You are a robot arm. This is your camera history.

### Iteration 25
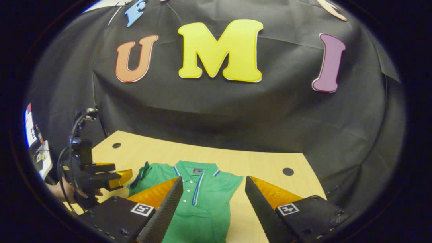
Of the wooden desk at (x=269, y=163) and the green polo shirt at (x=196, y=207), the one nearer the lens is the green polo shirt.

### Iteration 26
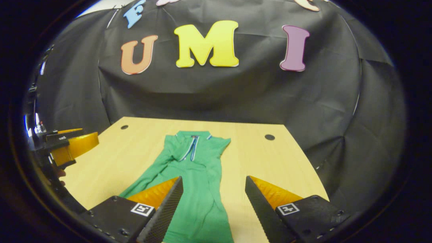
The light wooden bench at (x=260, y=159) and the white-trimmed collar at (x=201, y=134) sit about 301 millimeters from each other.
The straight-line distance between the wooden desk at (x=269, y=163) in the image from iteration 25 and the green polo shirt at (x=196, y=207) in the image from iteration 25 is 355 millimeters.

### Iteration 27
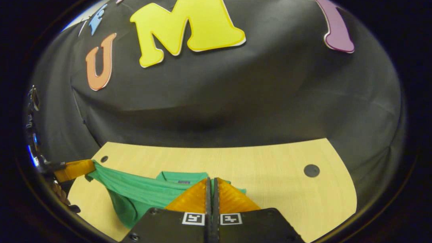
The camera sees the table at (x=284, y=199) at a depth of 217 millimeters.
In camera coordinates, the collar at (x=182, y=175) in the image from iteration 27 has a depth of 337 millimeters.
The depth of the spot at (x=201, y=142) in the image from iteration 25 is 650 millimeters.
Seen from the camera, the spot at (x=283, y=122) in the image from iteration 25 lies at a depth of 502 millimeters.
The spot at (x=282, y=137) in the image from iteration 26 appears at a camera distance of 583 millimeters.
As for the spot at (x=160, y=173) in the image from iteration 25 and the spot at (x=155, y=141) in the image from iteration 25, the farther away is the spot at (x=155, y=141) in the image from iteration 25.
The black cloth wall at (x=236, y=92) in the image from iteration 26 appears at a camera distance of 662 millimeters.
